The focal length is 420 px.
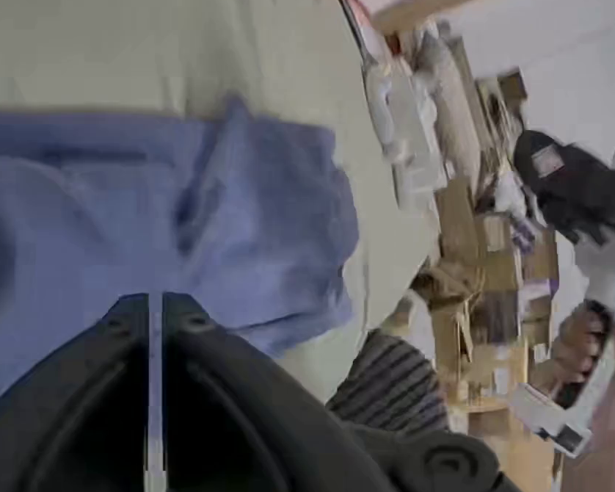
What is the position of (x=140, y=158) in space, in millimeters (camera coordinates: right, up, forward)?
(-86, 44, 201)

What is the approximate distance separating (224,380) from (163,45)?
0.762 ft

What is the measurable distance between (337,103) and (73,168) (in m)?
0.444

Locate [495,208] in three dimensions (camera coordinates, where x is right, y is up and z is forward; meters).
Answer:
(0.831, 0.110, 1.781)

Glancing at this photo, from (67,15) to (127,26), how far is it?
46 millimetres

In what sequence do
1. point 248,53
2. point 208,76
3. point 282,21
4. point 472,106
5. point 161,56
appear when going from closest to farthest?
point 161,56 < point 208,76 < point 248,53 < point 282,21 < point 472,106

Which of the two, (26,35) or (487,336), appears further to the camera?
(487,336)

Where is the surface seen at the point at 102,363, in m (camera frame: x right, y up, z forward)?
(-0.038, -0.025, 0.075)

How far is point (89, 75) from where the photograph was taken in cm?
17.8

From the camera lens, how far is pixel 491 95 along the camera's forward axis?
2.653 meters

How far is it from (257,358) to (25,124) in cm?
14.3

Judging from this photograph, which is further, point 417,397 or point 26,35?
point 417,397

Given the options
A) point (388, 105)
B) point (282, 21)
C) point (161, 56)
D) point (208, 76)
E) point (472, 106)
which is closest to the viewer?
point (161, 56)

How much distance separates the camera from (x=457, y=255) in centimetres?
173.4

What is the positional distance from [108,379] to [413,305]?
2.867 ft

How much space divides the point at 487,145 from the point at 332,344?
5.300 ft

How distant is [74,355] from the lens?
0.075 m

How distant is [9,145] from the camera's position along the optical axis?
137 mm

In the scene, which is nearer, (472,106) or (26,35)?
(26,35)

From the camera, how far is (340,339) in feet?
1.494

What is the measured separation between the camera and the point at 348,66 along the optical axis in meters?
0.665

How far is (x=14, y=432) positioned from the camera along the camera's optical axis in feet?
0.175

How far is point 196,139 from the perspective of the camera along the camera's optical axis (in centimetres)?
24.2
